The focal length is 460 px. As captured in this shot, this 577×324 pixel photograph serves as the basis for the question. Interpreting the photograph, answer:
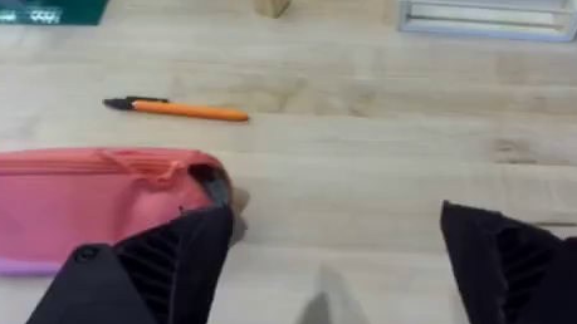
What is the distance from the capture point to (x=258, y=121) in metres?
0.454

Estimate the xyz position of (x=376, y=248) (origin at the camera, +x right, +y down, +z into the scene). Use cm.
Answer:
(7.4, 7.2, 37.8)

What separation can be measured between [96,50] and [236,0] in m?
0.163

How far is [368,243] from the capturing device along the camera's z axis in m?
0.381

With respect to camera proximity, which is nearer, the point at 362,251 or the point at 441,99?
the point at 362,251

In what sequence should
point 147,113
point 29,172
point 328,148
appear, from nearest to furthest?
point 29,172
point 328,148
point 147,113

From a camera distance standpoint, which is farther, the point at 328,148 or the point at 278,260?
the point at 328,148

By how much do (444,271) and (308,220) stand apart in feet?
0.398

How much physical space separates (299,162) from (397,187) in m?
0.093

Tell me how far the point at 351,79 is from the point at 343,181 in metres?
0.116

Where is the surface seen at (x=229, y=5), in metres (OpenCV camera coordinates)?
(-0.066, -0.177, 0.538)

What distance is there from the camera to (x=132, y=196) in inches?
13.64

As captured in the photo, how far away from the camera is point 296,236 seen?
1.287ft

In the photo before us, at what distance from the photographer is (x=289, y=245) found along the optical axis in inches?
15.33

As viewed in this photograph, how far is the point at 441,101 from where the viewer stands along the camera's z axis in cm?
44.1

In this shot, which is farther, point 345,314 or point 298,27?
point 298,27

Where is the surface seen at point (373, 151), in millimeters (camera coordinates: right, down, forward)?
(80, -10, 422)

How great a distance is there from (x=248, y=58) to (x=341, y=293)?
265 mm

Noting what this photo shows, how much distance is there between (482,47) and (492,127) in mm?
101

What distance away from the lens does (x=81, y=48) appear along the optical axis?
529 millimetres

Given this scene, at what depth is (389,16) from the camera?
19.79 inches

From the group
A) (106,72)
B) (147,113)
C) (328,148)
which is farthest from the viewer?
(106,72)

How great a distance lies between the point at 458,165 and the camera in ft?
1.328
